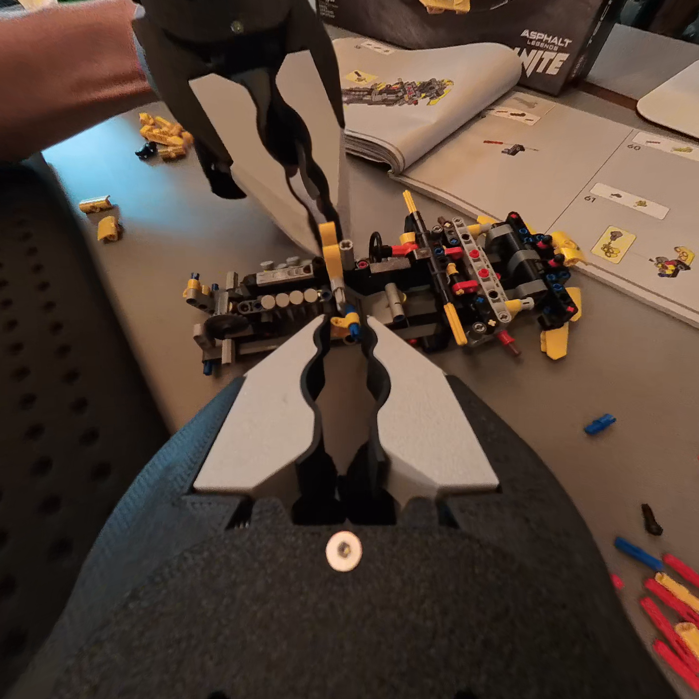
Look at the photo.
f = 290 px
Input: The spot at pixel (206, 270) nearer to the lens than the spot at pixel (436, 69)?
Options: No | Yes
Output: Yes
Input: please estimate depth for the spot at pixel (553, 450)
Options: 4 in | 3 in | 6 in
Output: 6 in
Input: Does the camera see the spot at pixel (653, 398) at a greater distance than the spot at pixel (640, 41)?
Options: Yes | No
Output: No
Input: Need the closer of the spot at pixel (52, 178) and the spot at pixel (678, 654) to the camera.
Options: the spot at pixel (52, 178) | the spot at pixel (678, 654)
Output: the spot at pixel (678, 654)
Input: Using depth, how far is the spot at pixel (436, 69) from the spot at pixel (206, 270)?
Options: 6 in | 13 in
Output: 13 in
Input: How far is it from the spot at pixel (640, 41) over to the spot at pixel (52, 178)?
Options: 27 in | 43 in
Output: 27 in
